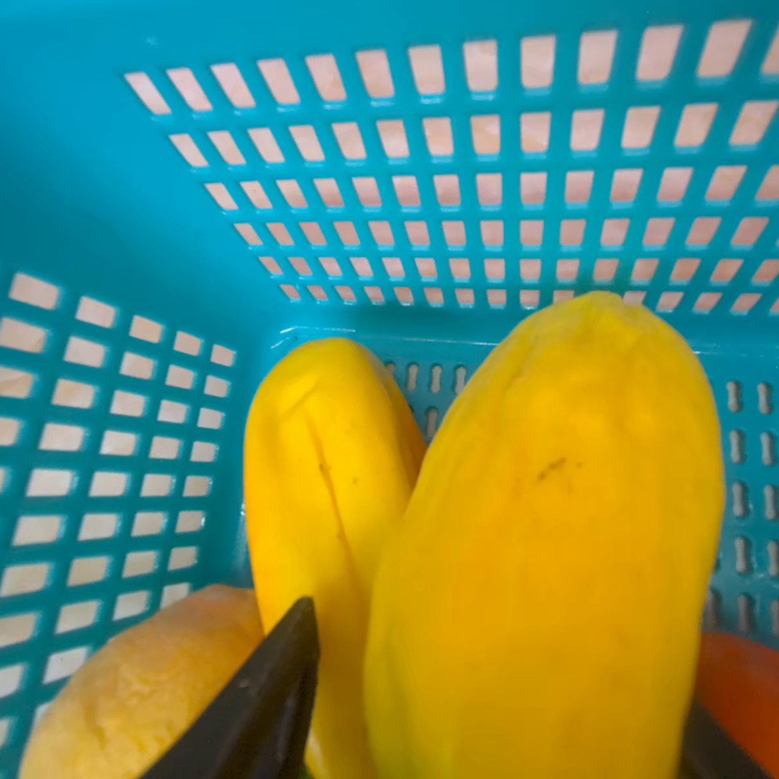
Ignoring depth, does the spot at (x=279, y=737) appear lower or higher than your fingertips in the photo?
lower

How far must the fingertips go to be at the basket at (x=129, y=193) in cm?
14

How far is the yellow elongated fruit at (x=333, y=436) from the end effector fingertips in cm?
5

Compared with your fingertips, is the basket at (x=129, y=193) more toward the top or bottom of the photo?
top

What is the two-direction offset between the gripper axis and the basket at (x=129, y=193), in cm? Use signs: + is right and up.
[-9, 7]

